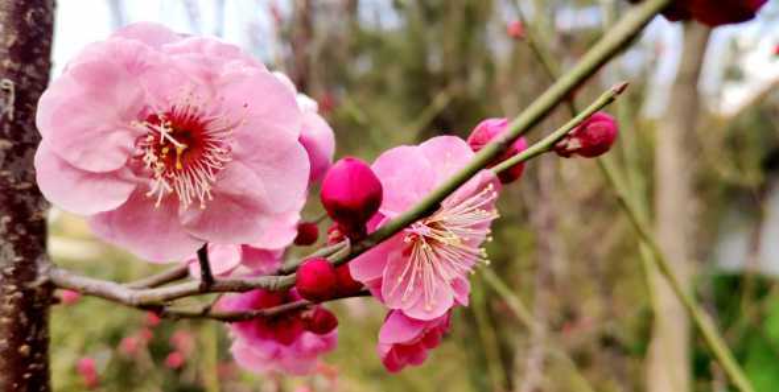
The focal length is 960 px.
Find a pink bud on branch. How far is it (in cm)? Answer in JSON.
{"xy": [351, 194], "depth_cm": 8.8}
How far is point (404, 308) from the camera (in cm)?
9.9
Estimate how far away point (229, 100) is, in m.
0.099
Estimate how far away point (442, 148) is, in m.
0.099
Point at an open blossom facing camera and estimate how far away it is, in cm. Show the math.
Position in the image: (173, 145)
Edges: (38, 108), (308, 180)
Span in pixels = sqrt((308 - 38)^2 + (180 - 108)^2) = 279 px
Real span: about 2.9 cm
Depth = focal length * real span / span in pixels = 960 * 2.9 / 279 = 10.0 cm
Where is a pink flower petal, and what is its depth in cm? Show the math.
Position in the image: (147, 228)
Edges: (94, 215), (202, 244)
Span in pixels = sqrt((202 - 94)^2 + (244 - 215)^2) = 112 px
Real span: about 1.2 cm
Depth = focal length * real span / span in pixels = 960 * 1.2 / 112 = 10.3 cm
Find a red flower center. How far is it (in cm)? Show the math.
Position in the image: (184, 152)
Edges: (181, 205), (194, 106)
Span in pixels = sqrt((194 - 181)^2 + (205 - 106)^2) = 100 px
Real span: about 1.1 cm
Depth = focal length * real span / span in pixels = 960 * 1.1 / 100 = 10.6 cm
